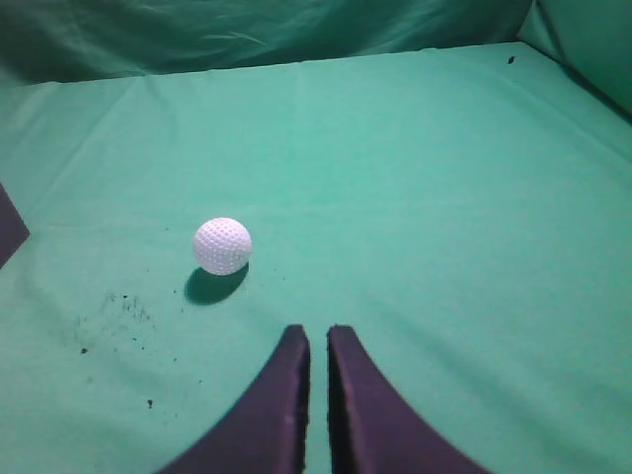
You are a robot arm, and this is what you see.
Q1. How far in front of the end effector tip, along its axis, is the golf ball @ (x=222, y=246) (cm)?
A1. 19.0 centimetres

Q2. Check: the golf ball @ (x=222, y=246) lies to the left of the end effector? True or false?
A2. true

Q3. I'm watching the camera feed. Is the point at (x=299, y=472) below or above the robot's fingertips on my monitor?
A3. below

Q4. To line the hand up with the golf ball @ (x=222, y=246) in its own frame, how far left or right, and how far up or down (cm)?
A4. left: 5.8 centimetres / down: 7.8 centimetres

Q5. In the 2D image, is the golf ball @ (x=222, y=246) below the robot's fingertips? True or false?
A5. false

